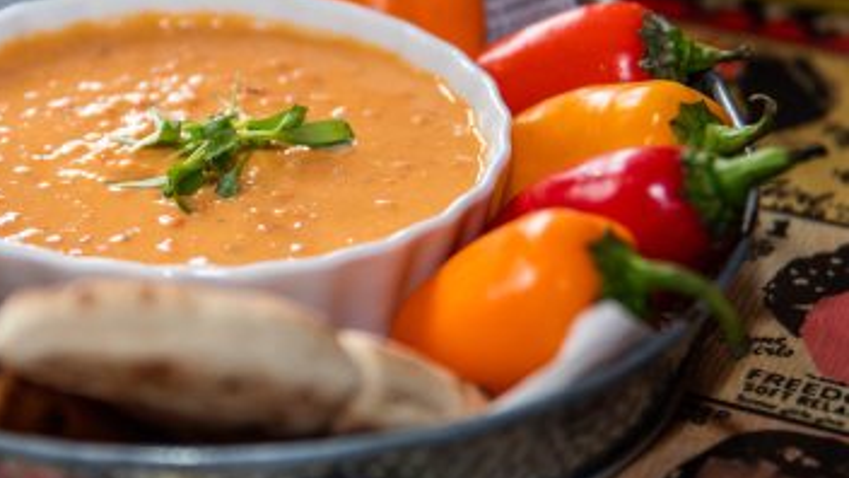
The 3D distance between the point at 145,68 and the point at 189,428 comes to 18.9 cm.
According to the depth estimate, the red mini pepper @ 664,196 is 70.8 cm from the camera.
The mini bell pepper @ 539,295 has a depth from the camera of 68.1 cm.
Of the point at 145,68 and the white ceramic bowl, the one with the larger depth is the point at 145,68.
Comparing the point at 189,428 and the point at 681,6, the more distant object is the point at 681,6.
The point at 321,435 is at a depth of 65.3 cm.
